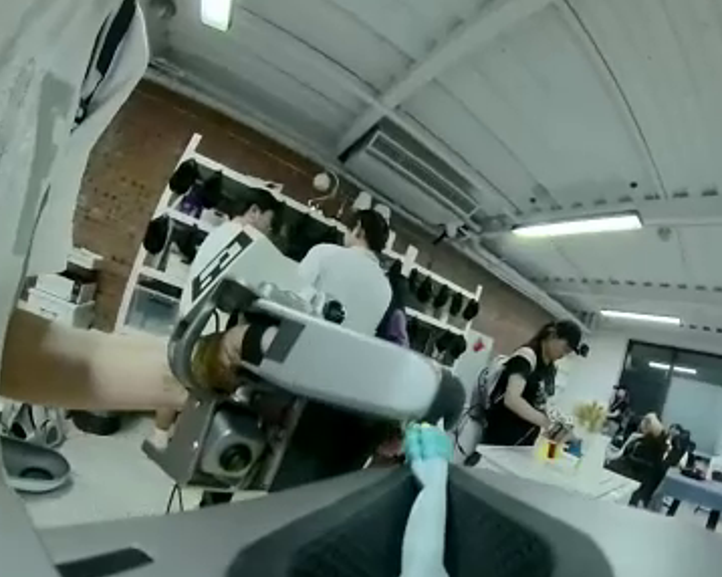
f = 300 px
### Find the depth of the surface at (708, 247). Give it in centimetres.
183.6 cm

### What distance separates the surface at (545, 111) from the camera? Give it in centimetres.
186.3 cm

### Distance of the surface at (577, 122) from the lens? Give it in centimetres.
176.2 cm

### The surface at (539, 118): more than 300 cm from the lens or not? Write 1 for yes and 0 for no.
0

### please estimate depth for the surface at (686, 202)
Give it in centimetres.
154.9 cm

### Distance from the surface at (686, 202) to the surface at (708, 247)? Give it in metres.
0.961 m

